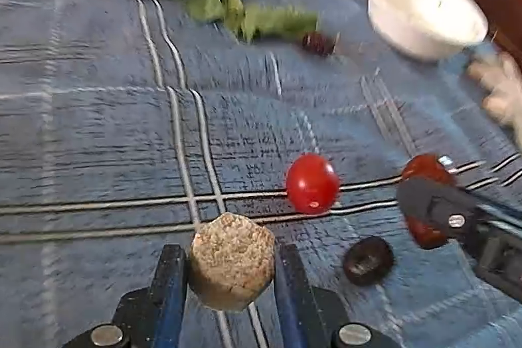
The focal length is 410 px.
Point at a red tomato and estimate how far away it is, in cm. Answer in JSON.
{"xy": [313, 182], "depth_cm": 20.1}
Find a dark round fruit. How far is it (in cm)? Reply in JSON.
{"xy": [366, 260], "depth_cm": 18.0}
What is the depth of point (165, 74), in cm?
25.9
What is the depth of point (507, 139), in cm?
32.1
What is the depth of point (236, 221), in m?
0.12
